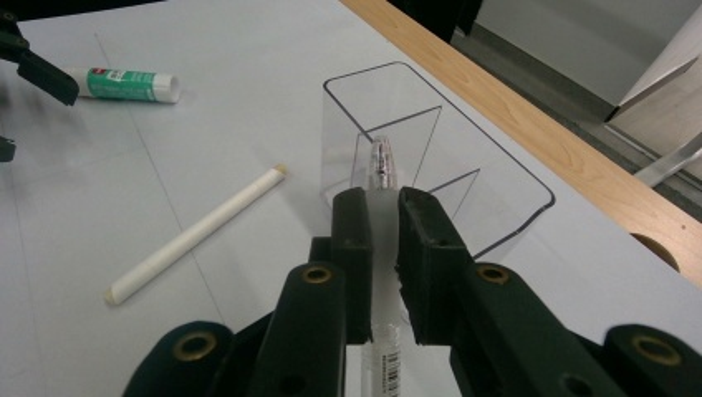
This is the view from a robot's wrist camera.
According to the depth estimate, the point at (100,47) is 37 cm from the camera.
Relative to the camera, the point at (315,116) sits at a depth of 34 cm.
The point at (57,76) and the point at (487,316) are 34 cm apart.
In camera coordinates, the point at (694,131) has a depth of 142 cm.
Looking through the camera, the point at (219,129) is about 32 cm away.
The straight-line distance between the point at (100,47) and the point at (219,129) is 19 cm.
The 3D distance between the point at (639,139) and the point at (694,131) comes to 28 cm.
